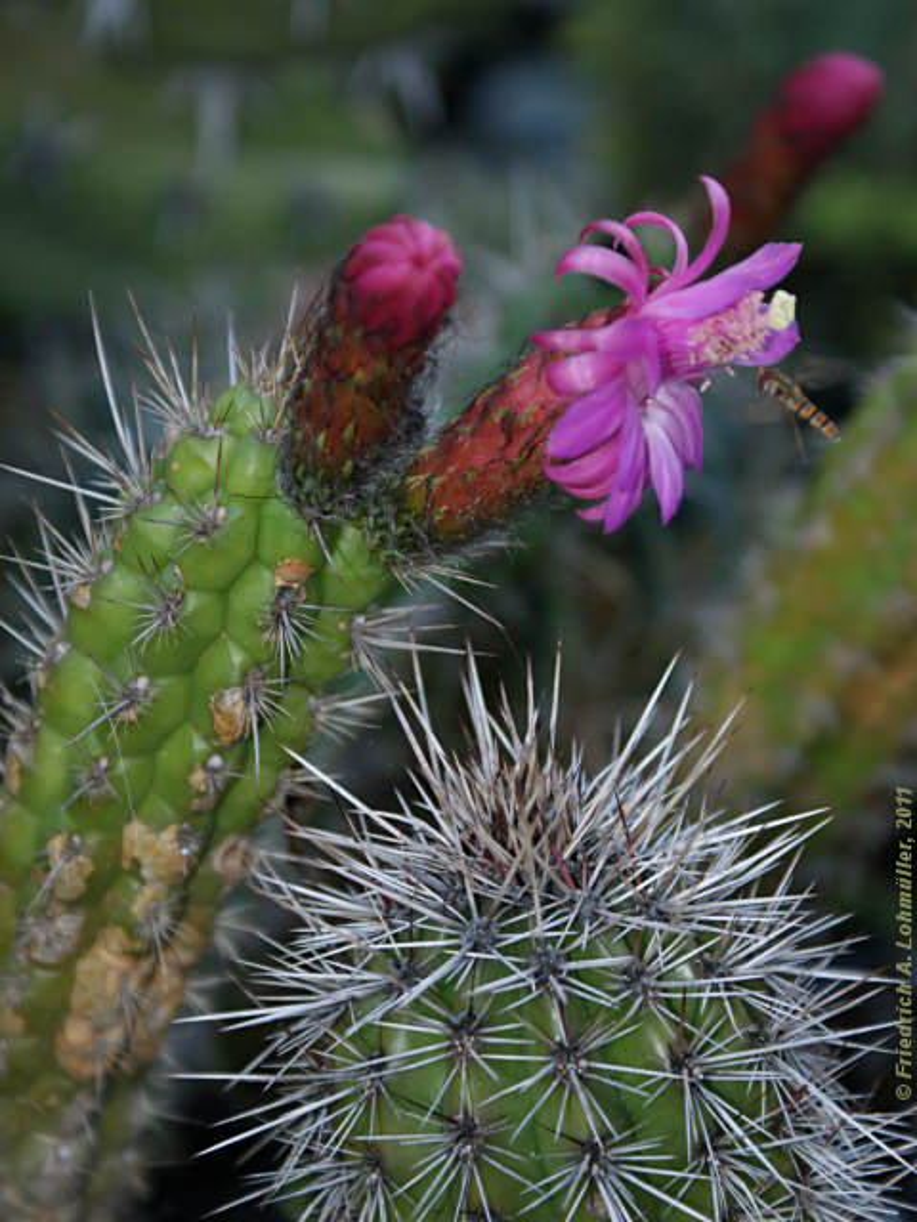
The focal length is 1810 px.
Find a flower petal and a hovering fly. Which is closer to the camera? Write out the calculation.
Flower petal: at (725, 285), depth ~ 15.8 cm
Hovering fly: at (795, 401), depth ~ 18.0 cm
Compare the depths: 15.8 < 18.0
Closer to the camera: flower petal
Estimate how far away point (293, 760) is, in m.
0.178
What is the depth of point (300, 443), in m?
0.166
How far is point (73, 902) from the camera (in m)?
0.179
